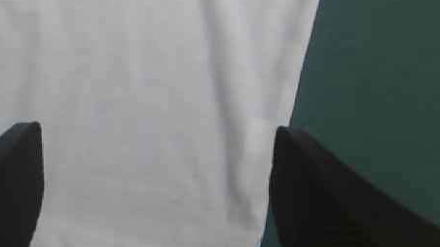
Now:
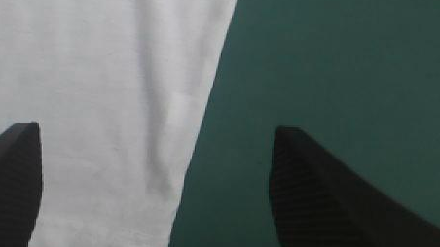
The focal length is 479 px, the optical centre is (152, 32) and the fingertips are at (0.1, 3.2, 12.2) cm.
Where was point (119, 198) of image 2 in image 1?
[200, 226]
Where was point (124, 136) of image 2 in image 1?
[201, 162]
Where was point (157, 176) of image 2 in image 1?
[238, 204]
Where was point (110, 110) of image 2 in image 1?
[186, 136]
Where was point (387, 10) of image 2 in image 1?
out of view
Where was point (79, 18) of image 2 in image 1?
[151, 45]
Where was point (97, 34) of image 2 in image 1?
[170, 60]
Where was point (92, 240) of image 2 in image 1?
out of view
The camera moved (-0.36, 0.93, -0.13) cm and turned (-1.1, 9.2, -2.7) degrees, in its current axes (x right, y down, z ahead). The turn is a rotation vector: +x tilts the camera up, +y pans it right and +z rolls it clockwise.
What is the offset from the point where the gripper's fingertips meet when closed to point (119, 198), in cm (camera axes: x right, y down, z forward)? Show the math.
Same point in image 1: (200, 226)
Lens distortion: small
Without the rotation = (200, 226) rotated by (1.1, -9.2, 2.7) degrees = (114, 215)
Shift in y = 215 − 198 = 17 px
Pixels from centre = 215 − 32 = 183 px
Depth = (focal length × move down − pixels from centre × move ahead) / shift = (479 × 0.93 − 183 × (-0.13)) / 17 = (445.47 − (-23.79)) / 17 = 469.26 / 17 = 27.6 cm
Right of the camera = (x − centre x) × depth / focal length = (119 − 152) × 27.6 / 479 = -1.9 cm
Down from the camera = (y − centre y) × depth / focal length = (198 − 32) × 27.6 / 479 = 9.6 cm
From the fingertips = (right, down, depth) − fingertips = (-1.9, 9.6, 27.6) − (0.1, 3.2, 12.2) = (-2.0, 6.4, 15.4) cm
If I closed now, would that point be between the fingertips? no
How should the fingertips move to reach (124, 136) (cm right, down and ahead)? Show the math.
Same point in image 1: (201, 162)
Lens distortion: small
Without the rotation = (201, 162) rotated by (1.1, -9.2, 2.7) degrees = (118, 152)
Shift in y = 152 − 136 = 16 px
Pixels from centre = 152 − 32 = 120 px
Depth = (focal length × move down − pixels from centre × move ahead) / shift = (479 × 0.93 − 120 × (-0.13)) / 16 = (445.47 − (-15.6)) / 16 = 461.07 / 16 = 28.8 cm
Right of the camera = (x − centre x) × depth / focal length = (124 − 152) × 28.8 / 479 = -1.7 cm
Down from the camera = (y − centre y) × depth / focal length = (136 − 32) × 28.8 / 479 = 6.3 cm
From the fingertips = (right, down, depth) − fingertips = (-1.7, 6.3, 28.8) − (0.1, 3.2, 12.2) = (-1.8, 3.1, 16.6) cm
If I closed now, would that point be between the fingertips? no
